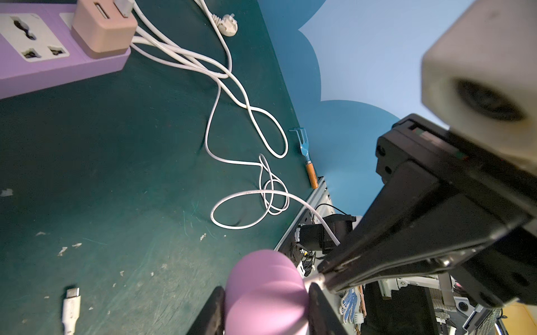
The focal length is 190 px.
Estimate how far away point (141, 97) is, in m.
0.246
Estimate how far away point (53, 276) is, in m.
0.163
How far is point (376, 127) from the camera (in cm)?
57.6
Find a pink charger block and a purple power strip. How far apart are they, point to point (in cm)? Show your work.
Pink charger block: pixel (267, 298), depth ~ 7.8 cm
Purple power strip: pixel (47, 73), depth ~ 16.4 cm
Gap across the image ~ 23.3 cm
Depth gap = 16.4 - 7.8 = 8.6 cm
Straight-line distance = sqrt(gap across the image**2 + depth gap**2) = sqrt(23.3**2 + 8.6**2) = 24.8 cm
